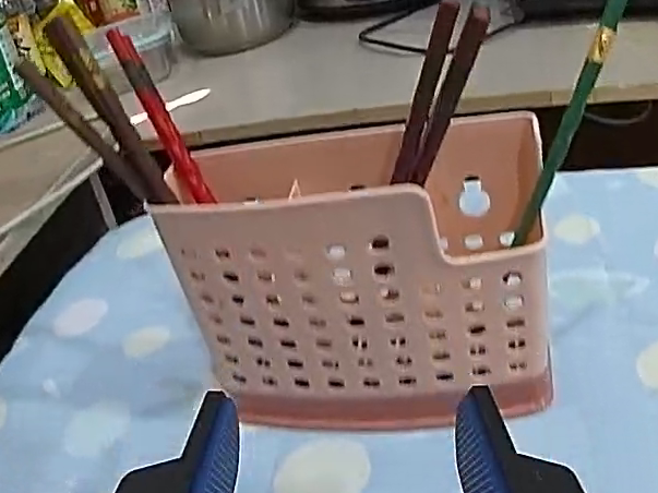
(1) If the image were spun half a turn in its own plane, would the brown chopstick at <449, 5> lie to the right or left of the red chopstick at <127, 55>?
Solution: Left.
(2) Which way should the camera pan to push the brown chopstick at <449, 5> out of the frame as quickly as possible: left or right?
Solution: Left.
